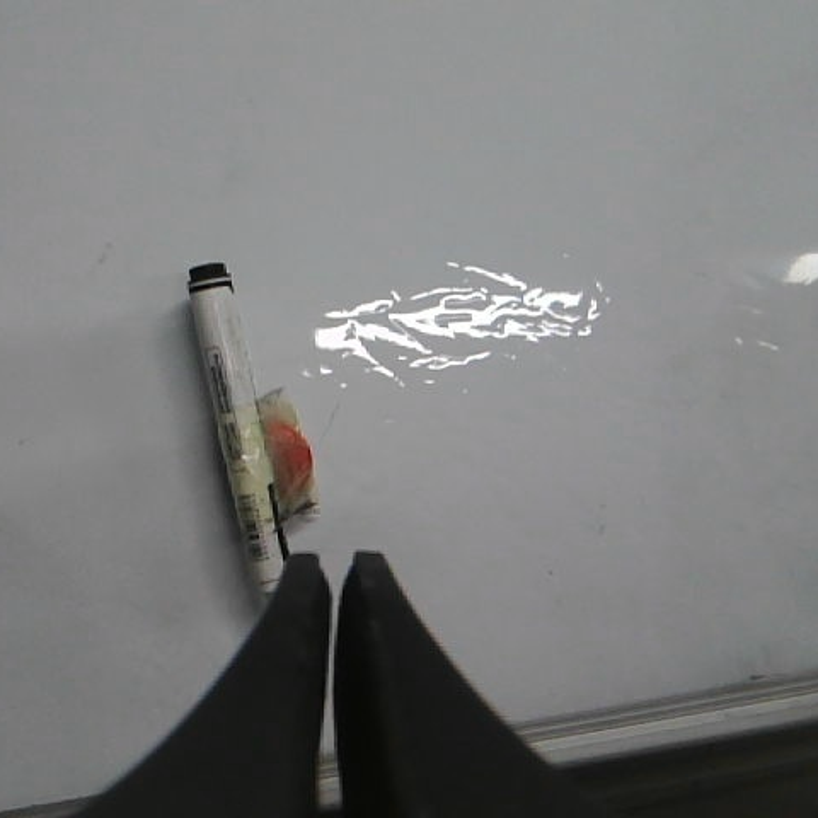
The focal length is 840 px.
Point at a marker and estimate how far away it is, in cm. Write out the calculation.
Pixel: (225, 362)
Edge pixels: (219, 432), (259, 423)
Span in pixels = sqrt((259 - 219)^2 + (432 - 423)^2) = 41 px
Physical span: about 1.4 cm
Depth = focal length * physical span / span in pixels = 840 * 1.4 / 41 = 28.7 cm
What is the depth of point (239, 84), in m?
0.301
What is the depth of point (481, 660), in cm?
32.3
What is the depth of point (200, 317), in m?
0.281
